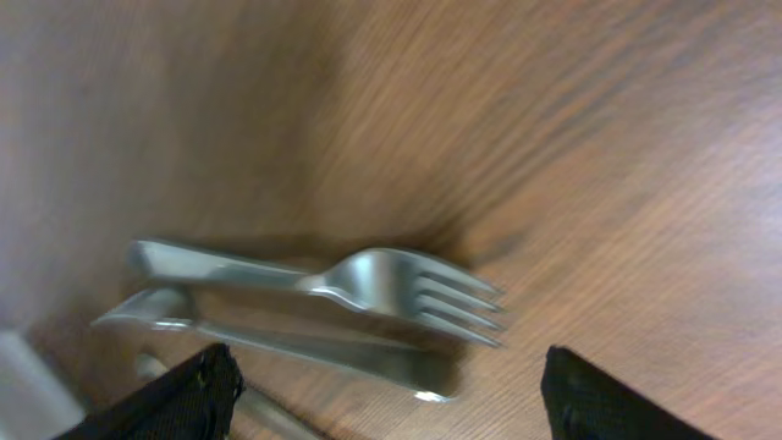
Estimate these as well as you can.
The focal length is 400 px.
Operator: which way do i move the gripper sideways to get away from the utensil at (161, 307)? Answer in JSON.
Robot: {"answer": "right"}
Operator: In this photo, is the gripper on the right or the left side of the handle at (169, 262)? Answer in JSON.
Robot: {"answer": "right"}
